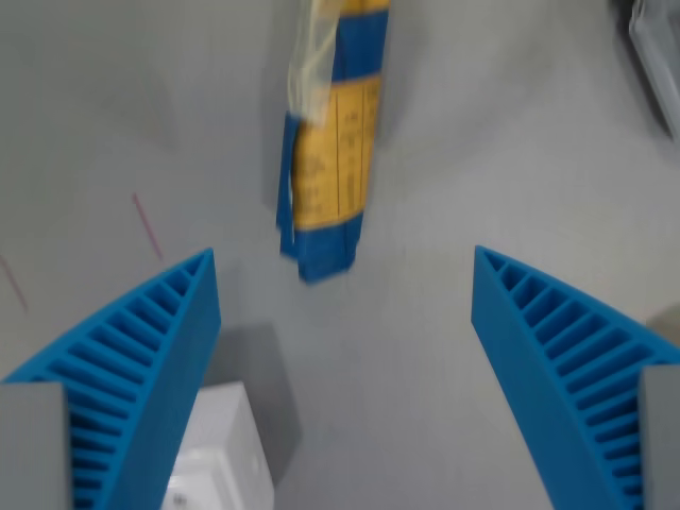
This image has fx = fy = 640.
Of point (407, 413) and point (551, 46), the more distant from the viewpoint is point (407, 413).
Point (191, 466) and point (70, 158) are 0.131m apart.
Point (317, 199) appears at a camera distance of 0.229m.
